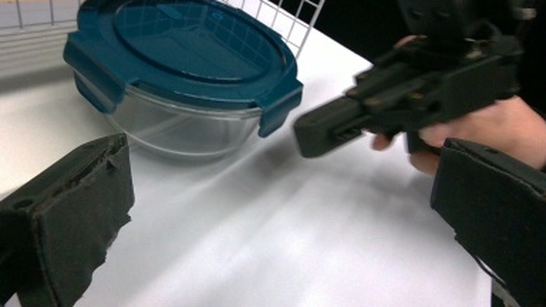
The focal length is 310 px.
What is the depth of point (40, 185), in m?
0.062
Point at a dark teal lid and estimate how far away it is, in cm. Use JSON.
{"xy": [161, 40], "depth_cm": 21.1}
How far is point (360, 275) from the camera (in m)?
0.212
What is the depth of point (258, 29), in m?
0.250
